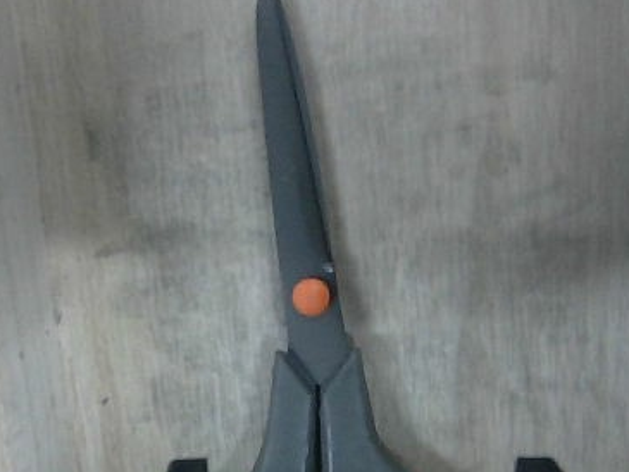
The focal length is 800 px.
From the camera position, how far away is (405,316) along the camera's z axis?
217 millimetres

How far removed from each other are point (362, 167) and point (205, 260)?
0.050m

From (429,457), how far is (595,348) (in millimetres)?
54

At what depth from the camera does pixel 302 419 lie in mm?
208

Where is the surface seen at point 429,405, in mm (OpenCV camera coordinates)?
(32, 47, 217)

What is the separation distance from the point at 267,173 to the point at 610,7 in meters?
0.100

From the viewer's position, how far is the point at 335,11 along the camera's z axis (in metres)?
0.219

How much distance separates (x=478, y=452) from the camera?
217 millimetres

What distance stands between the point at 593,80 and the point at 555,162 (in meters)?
0.024

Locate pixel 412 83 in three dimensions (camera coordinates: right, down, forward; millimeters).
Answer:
(26, -41, 218)

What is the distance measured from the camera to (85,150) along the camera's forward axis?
0.724 ft

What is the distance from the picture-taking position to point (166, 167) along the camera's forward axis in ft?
0.724

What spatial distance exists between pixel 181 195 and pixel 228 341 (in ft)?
0.140

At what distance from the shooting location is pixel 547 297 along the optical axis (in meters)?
0.215

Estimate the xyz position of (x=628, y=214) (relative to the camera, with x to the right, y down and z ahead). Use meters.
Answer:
(0.083, -0.006, 0.214)

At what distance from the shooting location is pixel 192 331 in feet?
0.726

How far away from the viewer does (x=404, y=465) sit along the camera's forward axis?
217mm

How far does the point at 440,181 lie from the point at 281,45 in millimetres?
55
